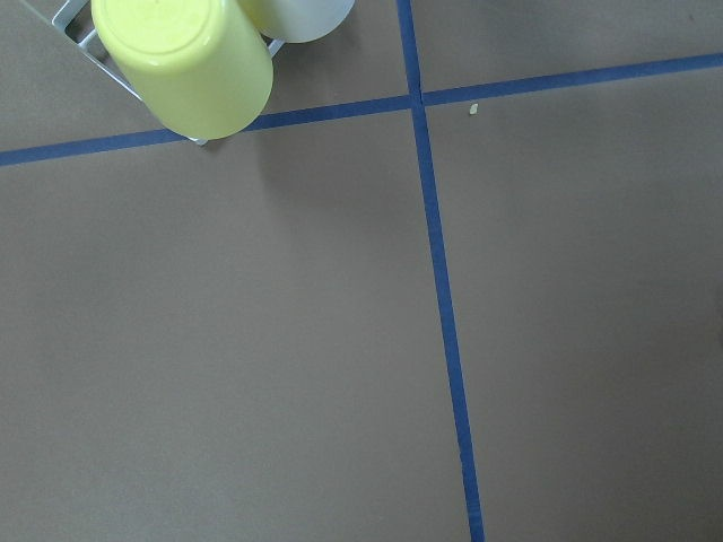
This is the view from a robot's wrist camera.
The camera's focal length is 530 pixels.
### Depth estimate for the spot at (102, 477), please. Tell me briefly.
The spot at (102, 477) appears at a camera distance of 37.9 centimetres.

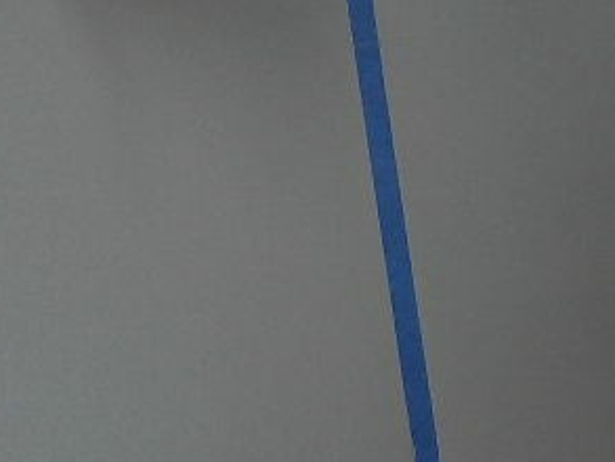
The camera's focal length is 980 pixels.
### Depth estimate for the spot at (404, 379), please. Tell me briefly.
The spot at (404, 379) appears at a camera distance of 39.3 centimetres.

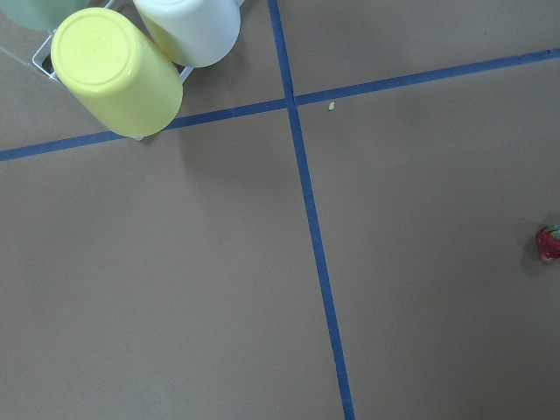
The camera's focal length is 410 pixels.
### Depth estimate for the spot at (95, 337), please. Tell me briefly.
The spot at (95, 337) appears at a camera distance of 40.6 centimetres.

